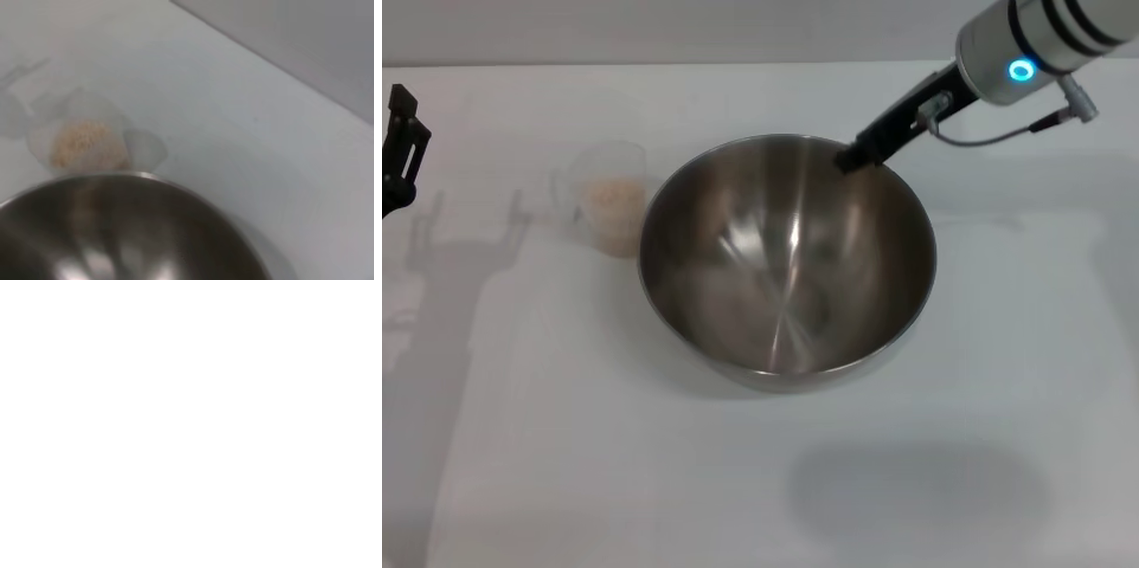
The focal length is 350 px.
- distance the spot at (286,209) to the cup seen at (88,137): 183 mm
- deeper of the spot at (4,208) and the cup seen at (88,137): The cup seen at (88,137)
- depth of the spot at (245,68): 405 mm
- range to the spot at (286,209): 308 mm
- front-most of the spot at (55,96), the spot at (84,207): The spot at (84,207)
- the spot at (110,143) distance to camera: 311 mm
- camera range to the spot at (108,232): 278 mm
